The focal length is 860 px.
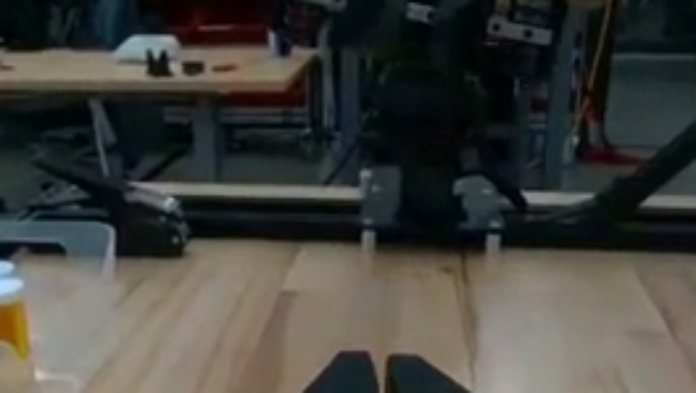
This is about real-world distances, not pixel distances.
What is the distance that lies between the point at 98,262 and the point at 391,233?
283 millimetres

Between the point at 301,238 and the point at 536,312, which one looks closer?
the point at 536,312

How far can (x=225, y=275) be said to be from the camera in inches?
27.38

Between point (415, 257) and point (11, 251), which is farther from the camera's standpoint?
point (415, 257)

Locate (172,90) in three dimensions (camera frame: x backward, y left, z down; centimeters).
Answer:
(-211.8, 43.5, -25.8)

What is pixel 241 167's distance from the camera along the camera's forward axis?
3351 millimetres

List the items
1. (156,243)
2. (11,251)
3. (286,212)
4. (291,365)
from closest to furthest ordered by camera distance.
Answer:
(291,365) → (11,251) → (156,243) → (286,212)

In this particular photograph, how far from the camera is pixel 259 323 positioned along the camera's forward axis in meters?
0.607

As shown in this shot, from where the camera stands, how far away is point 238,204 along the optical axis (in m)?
0.821

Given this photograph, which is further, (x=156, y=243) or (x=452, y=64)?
(x=156, y=243)

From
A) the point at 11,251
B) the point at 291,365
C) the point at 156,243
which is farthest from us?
the point at 156,243

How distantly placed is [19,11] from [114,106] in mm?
534

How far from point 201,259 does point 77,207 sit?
0.402 ft

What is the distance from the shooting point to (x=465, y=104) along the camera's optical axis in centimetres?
72.6

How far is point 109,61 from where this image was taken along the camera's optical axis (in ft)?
8.356

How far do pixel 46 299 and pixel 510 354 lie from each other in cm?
31.2

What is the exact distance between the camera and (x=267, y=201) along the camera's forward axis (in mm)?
822

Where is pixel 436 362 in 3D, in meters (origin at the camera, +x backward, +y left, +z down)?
(-0.548, -0.056, 0.107)

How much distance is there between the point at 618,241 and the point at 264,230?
313mm

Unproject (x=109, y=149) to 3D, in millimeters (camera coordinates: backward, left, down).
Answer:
(-3002, 845, -165)

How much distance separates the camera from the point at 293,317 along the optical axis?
2.027ft

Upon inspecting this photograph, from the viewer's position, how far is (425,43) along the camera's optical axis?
0.551 meters

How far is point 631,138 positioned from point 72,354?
404.1 cm
